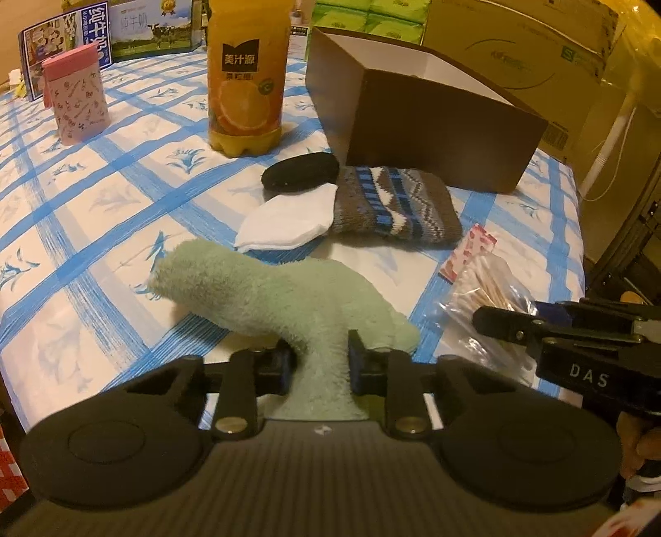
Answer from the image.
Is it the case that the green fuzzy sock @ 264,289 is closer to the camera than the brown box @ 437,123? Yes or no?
yes
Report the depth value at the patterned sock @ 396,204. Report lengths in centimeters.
The camera is 25.7 centimeters from the patterned sock @ 396,204.
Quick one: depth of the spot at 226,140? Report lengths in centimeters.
The depth is 30.4 centimeters.
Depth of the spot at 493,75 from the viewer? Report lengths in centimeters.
The spot at 493,75 sits about 48.9 centimeters away.
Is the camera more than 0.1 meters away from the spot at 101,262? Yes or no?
yes
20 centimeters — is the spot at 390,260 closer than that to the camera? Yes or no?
no
